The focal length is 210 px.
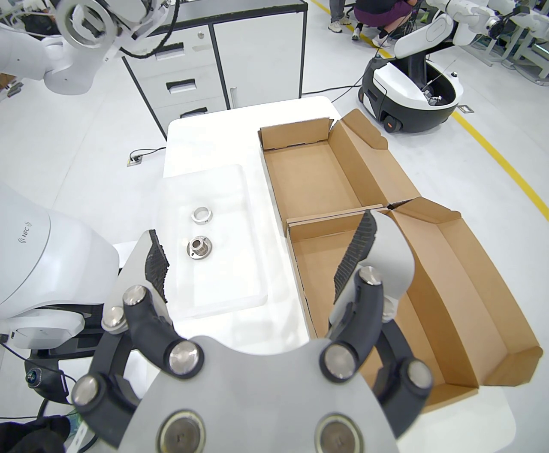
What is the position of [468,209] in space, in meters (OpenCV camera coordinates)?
(1.302, -0.058, 1.223)

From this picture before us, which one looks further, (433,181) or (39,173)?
(39,173)

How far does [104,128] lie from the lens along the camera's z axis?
1.893 m

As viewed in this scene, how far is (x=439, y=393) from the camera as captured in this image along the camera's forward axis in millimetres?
278

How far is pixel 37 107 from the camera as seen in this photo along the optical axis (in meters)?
2.249

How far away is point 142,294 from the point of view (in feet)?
0.260

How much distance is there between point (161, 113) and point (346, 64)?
89.53 inches

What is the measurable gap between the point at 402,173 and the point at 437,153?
1.258m

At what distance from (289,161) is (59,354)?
0.985 m

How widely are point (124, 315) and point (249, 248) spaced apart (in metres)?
0.387

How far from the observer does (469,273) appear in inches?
17.11

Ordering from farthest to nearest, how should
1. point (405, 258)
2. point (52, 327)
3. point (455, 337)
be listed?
point (52, 327) → point (455, 337) → point (405, 258)

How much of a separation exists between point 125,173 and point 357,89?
221.4 centimetres

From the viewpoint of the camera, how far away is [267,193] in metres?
0.539

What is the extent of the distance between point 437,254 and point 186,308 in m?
0.522

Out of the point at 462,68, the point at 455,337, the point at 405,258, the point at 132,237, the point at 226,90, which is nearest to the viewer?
the point at 405,258

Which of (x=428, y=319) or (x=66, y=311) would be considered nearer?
(x=428, y=319)

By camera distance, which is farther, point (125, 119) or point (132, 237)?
point (125, 119)

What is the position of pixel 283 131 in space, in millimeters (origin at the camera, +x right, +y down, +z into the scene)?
(55, -250, 591)

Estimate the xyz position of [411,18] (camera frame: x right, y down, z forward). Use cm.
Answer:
(187.2, -251.3, 232.5)

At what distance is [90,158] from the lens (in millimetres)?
1690

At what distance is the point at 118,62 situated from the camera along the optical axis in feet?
8.741

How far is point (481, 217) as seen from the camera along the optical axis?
1.185m
